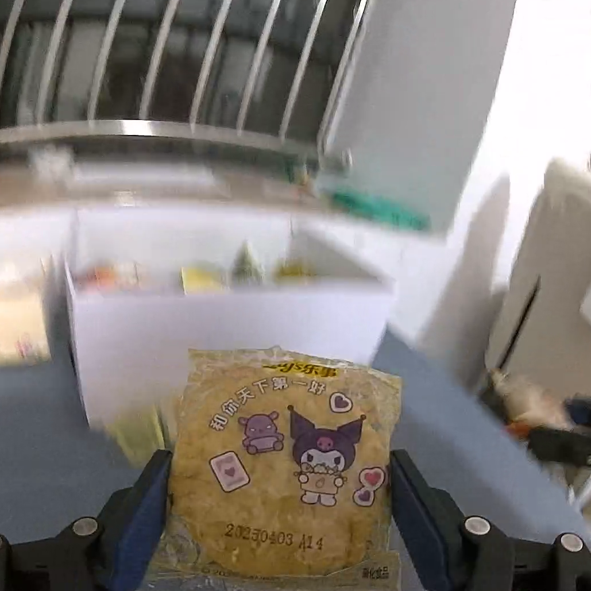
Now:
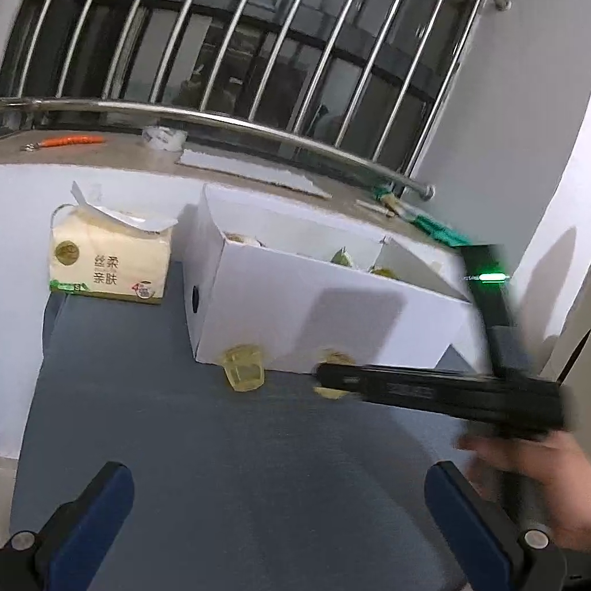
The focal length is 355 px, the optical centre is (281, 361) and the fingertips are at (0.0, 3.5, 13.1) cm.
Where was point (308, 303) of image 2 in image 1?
[196, 339]
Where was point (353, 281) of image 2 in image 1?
[240, 300]
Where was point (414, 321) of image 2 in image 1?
[328, 324]
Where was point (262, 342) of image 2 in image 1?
[153, 394]
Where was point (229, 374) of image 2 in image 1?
[122, 440]
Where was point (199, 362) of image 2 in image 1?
[91, 430]
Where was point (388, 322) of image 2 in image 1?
[296, 331]
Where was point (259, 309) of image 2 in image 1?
[137, 360]
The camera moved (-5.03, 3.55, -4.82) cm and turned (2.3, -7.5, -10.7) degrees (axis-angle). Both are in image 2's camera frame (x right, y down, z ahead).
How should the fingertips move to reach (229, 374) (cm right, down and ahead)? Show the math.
Same point in image 1: (122, 440)
Lens distortion: too large to triangulate
Estimated depth ≈ 29.1 cm
Right of the camera = (x − centre x) × depth / focal length = (229 − 281) × 29.1 / 355 = -4.3 cm
Down from the camera = (y − centre y) × depth / focal length = (374 − 361) × 29.1 / 355 = 1.1 cm
Offset = (right, down, depth) − fingertips = (-4.3, 1.1, 29.1) − (0.0, 3.5, 13.1) = (-4.3, -2.4, 16.0) cm
Between the fingers? no
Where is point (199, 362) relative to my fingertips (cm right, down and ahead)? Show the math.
Same point in image 1: (91, 430)
Lens distortion: too large to triangulate
Estimated depth ≈ 31.5 cm
Right of the camera ≈ -7.5 cm
Down from the camera ≈ 0.1 cm
Offset = (right, down, depth) − fingertips = (-7.5, 0.1, 31.5) − (0.0, 3.5, 13.1) = (-7.5, -3.4, 18.4) cm
Between the fingers? no
